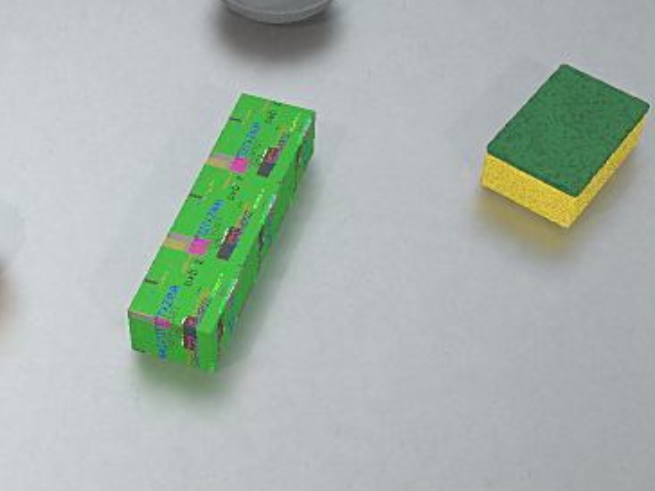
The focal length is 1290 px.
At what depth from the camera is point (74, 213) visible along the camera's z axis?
2.558ft

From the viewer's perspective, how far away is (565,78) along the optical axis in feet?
2.71

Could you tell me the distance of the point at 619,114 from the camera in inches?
31.79

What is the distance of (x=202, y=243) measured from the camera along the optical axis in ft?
2.36

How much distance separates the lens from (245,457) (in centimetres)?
67.5

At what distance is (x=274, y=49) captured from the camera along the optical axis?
88.4cm

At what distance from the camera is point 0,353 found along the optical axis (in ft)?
2.33

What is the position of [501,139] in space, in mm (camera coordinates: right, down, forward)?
(106, -65, 788)

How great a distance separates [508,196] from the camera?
800 mm

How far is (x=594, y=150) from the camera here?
786 millimetres
